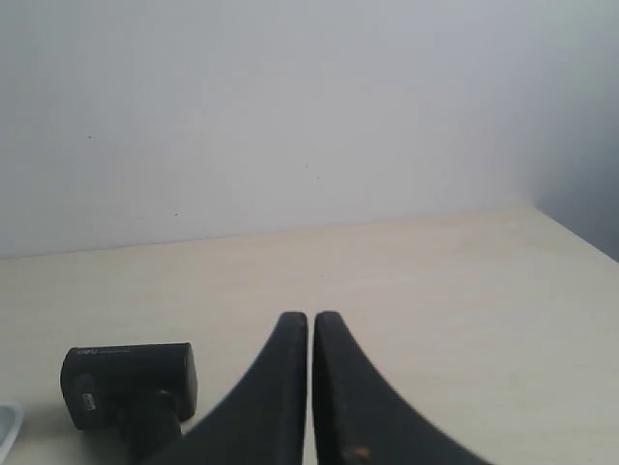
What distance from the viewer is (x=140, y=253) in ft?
2.325

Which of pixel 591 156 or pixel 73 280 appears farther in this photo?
pixel 591 156

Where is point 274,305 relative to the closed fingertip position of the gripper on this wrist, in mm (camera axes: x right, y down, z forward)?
(-39, 75, 435)

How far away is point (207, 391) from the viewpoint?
0.432 meters

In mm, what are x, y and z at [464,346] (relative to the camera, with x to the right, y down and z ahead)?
(153, 130, 470)

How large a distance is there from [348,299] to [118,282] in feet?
1.002

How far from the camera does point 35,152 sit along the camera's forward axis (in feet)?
2.176

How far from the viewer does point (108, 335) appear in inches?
20.54

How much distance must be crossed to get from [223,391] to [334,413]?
386mm

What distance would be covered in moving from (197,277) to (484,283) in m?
0.359

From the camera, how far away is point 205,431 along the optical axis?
0.068 m

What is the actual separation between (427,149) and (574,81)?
22.2 cm

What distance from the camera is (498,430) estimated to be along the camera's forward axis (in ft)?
1.235

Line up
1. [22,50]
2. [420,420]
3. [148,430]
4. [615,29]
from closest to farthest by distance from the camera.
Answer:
[420,420] → [148,430] → [22,50] → [615,29]

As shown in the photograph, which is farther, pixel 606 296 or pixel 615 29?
pixel 615 29

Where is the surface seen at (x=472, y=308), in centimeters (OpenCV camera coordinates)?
(18.1, 10.4, 52.8)

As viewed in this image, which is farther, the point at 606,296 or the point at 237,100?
the point at 237,100

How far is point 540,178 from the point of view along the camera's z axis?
2.444 feet

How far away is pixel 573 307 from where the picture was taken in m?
0.521

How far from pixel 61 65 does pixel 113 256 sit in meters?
0.269

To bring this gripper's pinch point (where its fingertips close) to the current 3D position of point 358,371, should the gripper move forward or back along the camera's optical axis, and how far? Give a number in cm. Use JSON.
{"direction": "back", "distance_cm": 3.3}

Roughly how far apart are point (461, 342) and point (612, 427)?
0.139 m

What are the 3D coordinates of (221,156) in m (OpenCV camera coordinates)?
(-0.126, -0.082, 0.686)

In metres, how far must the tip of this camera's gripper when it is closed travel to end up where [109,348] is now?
0.309

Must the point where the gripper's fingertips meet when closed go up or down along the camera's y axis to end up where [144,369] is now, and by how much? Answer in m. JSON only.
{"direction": "down", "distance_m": 0.087}

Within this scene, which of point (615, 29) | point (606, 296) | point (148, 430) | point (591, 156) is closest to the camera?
point (148, 430)

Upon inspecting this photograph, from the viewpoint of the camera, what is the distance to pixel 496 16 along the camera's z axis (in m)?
0.635
